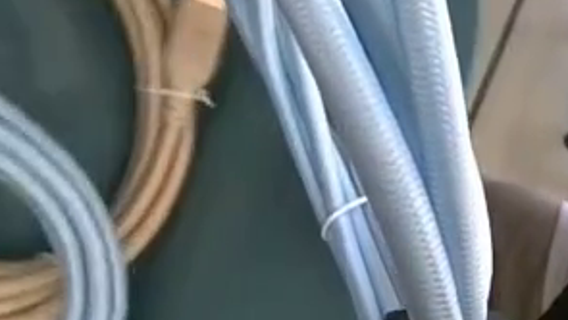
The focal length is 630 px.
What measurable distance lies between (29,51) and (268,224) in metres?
0.100

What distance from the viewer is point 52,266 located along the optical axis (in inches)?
8.46

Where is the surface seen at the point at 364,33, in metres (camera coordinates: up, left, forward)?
(0.017, -0.011, 0.087)

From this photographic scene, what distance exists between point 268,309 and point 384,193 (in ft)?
0.538

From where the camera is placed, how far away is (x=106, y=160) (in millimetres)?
248

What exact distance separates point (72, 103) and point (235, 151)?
2.43 inches

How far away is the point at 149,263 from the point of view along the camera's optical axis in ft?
0.829

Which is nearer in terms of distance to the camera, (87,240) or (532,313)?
(87,240)

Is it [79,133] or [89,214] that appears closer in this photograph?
[89,214]

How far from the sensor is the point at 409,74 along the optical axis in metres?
0.085

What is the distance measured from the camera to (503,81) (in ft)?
8.229

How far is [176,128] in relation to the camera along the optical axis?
0.244 metres

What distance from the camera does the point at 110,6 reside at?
0.241m

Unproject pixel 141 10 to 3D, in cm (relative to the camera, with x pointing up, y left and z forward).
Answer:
(5.1, 4.8, 23.4)

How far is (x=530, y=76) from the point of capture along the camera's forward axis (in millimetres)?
2697

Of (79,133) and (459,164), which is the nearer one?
(459,164)

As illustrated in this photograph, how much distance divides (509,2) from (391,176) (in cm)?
261.6
